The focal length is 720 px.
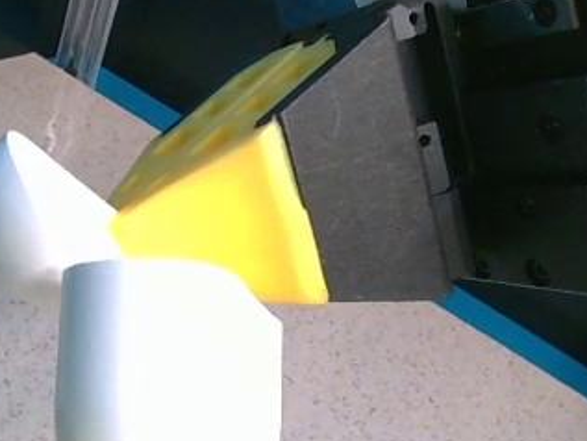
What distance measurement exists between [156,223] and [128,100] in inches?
28.27

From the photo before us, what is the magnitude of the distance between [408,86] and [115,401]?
0.270 ft

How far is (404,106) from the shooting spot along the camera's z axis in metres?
0.142

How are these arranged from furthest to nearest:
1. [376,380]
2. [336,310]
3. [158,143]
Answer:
[336,310], [376,380], [158,143]

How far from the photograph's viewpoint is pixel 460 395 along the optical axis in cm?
58.5

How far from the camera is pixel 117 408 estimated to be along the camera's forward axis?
3.94 inches

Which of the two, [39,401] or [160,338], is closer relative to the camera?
[160,338]

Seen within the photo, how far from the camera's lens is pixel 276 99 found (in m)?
0.136

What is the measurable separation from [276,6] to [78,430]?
2.213ft

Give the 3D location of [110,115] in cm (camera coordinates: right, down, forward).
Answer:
(-19.1, -10.9, 73.9)

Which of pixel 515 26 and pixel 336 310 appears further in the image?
pixel 336 310

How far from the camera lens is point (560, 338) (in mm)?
708

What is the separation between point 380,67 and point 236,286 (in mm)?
51

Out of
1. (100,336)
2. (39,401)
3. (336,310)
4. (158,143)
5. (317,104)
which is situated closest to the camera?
(100,336)

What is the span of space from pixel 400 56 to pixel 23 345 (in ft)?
1.274

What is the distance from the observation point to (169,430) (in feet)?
0.337

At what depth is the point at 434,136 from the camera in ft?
0.485

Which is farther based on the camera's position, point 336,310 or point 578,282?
point 336,310

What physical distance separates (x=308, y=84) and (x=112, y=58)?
0.764 m

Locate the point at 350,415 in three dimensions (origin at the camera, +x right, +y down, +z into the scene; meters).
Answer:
(0.040, 0.138, 0.521)

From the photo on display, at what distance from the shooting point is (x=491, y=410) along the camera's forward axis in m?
0.585

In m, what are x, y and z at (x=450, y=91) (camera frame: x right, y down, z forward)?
(0.034, -0.028, 0.154)

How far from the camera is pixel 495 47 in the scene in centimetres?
15.5
